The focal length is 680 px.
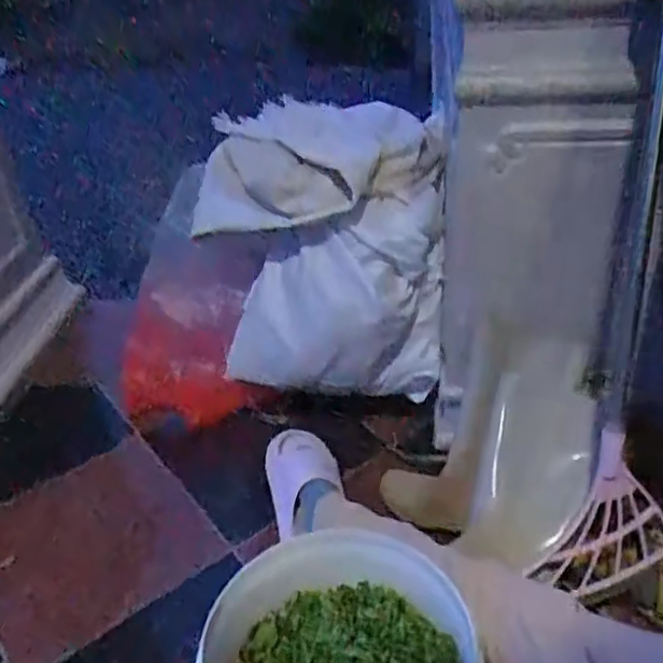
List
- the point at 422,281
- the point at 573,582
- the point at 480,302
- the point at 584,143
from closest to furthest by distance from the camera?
the point at 584,143 < the point at 573,582 < the point at 422,281 < the point at 480,302

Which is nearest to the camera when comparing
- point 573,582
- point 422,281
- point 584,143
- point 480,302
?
point 584,143

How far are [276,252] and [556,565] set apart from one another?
1.741 ft

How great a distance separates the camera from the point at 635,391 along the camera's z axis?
30.93 inches

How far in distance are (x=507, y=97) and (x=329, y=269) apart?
0.316m

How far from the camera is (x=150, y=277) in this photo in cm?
103.1

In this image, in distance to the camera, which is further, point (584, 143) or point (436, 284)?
point (436, 284)

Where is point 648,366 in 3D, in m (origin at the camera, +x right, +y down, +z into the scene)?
(0.356, 0.039, 0.759)

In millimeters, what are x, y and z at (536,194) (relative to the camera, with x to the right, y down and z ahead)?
(245, -164, 806)

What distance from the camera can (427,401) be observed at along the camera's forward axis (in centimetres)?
104.6

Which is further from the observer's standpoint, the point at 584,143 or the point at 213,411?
the point at 213,411

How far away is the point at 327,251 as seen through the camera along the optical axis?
0.901 meters

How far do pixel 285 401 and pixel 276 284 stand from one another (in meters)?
0.220

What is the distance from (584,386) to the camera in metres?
0.869

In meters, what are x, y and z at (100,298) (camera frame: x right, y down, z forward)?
(-0.363, -0.052, 1.063)

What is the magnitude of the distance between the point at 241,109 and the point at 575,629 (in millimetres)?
832

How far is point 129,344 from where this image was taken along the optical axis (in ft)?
3.568

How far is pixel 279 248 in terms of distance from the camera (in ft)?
3.048

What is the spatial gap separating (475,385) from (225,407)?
401 millimetres

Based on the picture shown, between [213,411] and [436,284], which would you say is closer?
[436,284]

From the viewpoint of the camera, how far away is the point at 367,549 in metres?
0.673

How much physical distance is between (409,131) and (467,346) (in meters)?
0.323

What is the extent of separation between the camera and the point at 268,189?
3.210 ft
